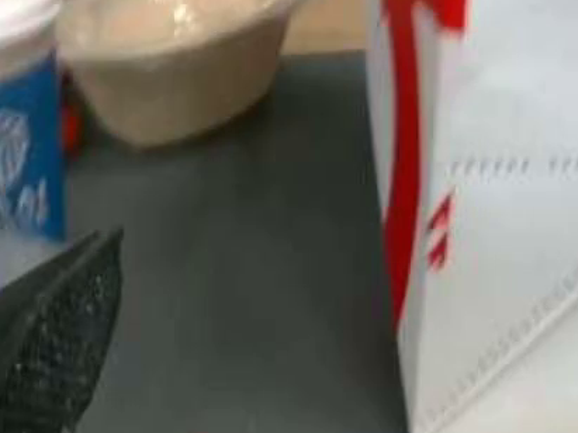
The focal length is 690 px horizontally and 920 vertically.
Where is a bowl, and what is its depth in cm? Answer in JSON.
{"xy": [200, 54], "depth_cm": 43.7}
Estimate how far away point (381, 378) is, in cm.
30.6
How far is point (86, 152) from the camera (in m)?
0.480
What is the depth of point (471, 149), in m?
0.211
